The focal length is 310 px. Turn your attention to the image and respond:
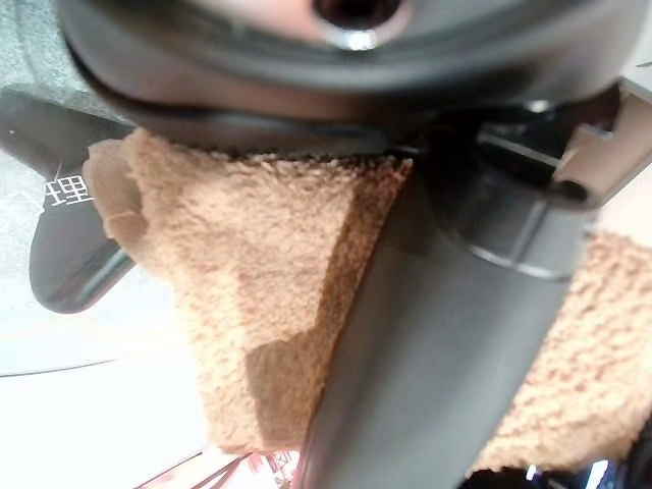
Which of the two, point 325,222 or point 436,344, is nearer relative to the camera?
point 436,344

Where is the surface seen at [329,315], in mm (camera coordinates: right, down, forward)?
(-3, 18, 94)

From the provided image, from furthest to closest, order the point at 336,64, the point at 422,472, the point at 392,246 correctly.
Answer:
1. the point at 422,472
2. the point at 392,246
3. the point at 336,64

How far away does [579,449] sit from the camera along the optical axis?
99 millimetres

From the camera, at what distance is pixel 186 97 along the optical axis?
0.073 metres

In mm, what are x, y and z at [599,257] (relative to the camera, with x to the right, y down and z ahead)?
(73, 1, 87)

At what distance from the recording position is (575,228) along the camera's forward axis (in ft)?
0.220

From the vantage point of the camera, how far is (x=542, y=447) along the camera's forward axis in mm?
102

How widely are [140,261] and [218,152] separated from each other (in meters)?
0.037

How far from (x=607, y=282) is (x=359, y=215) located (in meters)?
0.072

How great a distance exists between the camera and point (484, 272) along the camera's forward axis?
2.47 inches

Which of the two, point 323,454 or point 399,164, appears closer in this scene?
point 399,164

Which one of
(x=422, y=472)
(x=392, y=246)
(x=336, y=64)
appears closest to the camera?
(x=336, y=64)

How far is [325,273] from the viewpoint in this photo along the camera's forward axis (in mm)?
92

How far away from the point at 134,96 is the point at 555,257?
0.357ft

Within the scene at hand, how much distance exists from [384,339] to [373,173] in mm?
40

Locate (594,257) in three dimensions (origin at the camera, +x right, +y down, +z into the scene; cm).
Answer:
(7.2, 0.1, 8.7)

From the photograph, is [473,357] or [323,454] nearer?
[473,357]

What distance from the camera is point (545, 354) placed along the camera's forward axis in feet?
0.318

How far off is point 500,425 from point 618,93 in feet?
0.312

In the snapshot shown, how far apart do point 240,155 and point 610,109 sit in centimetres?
8.8

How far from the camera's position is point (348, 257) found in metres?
0.088

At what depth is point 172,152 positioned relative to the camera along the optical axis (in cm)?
9.2
